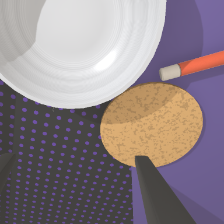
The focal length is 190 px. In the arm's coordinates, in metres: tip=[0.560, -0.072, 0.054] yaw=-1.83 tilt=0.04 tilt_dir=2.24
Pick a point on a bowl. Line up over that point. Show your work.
Bowl: pixel (66, 45)
Spot straight below the gripper: (87, 94)
Gap right in the image ≈ -0.015 m
Gap up in the image ≈ 0.041 m
Image right, in the arm's axes = (cos(yaw), sin(yaw)) = (cos(-1.83), sin(-1.83)) = (-0.256, -0.967)
Image up, in the arm's axes = (-sin(yaw), cos(yaw)) = (0.967, -0.256)
Move = gap right × image right + gap up × image up = -0.015 × (-0.256, -0.967) + 0.041 × (0.967, -0.256) = (0.043, 0.004) m
Goal = tip + move = (0.560, -0.072) + (0.043, 0.004) = (0.603, -0.068) m
Length of the move = √(0.043² + 0.004²) = 0.043 m
Already lined up (within 0.02 m)? 0.043 ≥ 0.02, so no
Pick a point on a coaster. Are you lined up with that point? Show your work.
Coaster: pixel (151, 124)
Spot straight below the gripper: (87, 94)
Gap right in the image ≈ 0.057 m
Gap up in the image ≈ -0.025 m
Image right, in the arm's axes = (cos(yaw), sin(yaw)) = (cos(-1.83), sin(-1.83)) = (-0.256, -0.967)
Image up, in the arm's axes = (-sin(yaw), cos(yaw)) = (0.967, -0.256)
Move = gap right × image right + gap up × image up = 0.057 × (-0.256, -0.967) + (-0.025) × (0.967, -0.256) = (-0.039, -0.049) m
Goal = tip + move = (0.560, -0.072) + (-0.039, -0.049) = (0.521, -0.121) m
Length of the move = √((-0.039)² + (-0.049)²) = 0.063 m
Lined up (within 0.02 m)? 0.063 ≥ 0.02, so no
